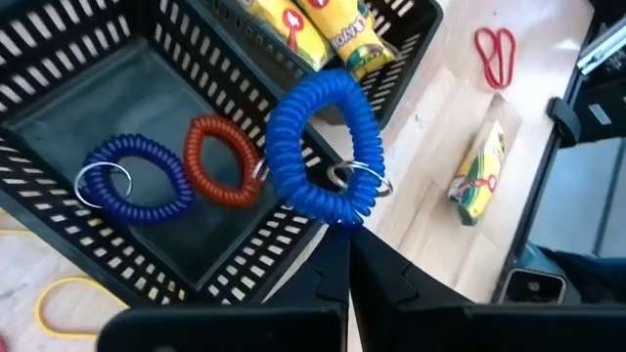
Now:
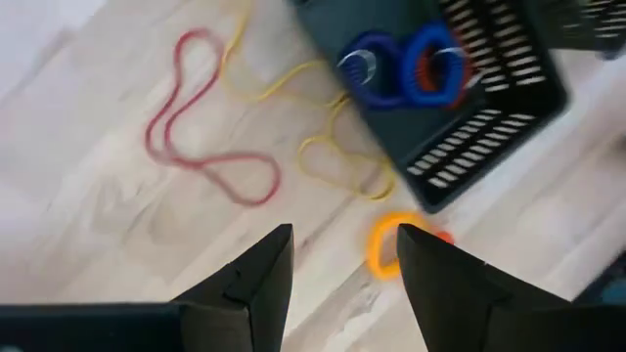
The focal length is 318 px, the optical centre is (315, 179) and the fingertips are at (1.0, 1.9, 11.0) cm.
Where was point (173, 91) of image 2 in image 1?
out of view
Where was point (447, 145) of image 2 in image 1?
[249, 248]
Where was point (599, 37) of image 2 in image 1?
[372, 110]
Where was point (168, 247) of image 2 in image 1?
out of view
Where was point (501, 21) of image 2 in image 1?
[251, 97]
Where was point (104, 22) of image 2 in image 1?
out of view
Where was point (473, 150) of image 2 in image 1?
[269, 251]
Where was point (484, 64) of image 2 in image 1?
[260, 145]
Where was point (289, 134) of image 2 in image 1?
[19, 285]
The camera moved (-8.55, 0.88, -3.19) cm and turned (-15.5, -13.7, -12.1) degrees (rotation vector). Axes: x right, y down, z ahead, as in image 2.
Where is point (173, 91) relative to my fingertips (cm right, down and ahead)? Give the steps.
Match in image 1: out of view, so can't triangulate
Depth by eye ≈ 19.1 cm
Right of the camera = (x − centre x) × depth ÷ focal length = (173 − 315) × 19.1 ÷ 318 = -8.5 cm
Down from the camera = (y − centre y) × depth ÷ focal length = (91 − 179) × 19.1 ÷ 318 = -5.3 cm
From the fingertips = (right, down, depth) − fingertips = (-8.5, -5.3, 19.1) − (1.0, 1.9, 11.0) = (-9.5, -7.2, 8.1) cm
Is that point where the fingertips would close? no
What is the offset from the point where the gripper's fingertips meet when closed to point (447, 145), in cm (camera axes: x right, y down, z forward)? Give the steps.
Match in image 1: (249, 248)
Lens distortion: small
With the camera's turn undone = (249, 248) rotated by (15.5, 13.7, 12.1) degrees = (323, 154)
Disparity in x = 323 − 447 = -124 px
Pixels from centre = 323 − 315 = 8 px
Depth = (focal length × move right − pixels from centre × move ahead) ÷ disparity = (318 × (-8.55) − 8 × (-3.19)) ÷ (-124) = (-2718.9 − (-25.52)) ÷ (-124) = -2693.38 ÷ (-124) = 21.7 cm
Right of the camera = (x − centre x) × depth ÷ focal length = (447 − 315) × 21.7 ÷ 318 = 9.0 cm
Down from the camera = (y − centre y) × depth ÷ focal length = (145 − 179) × 21.7 ÷ 318 = -2.3 cm
From the fingertips = (right, down, depth) − fingertips = (9.0, -2.3, 21.7) − (1.0, 1.9, 11.0) = (8.0, -4.2, 10.7) cm
Is that point where the fingertips would close? no
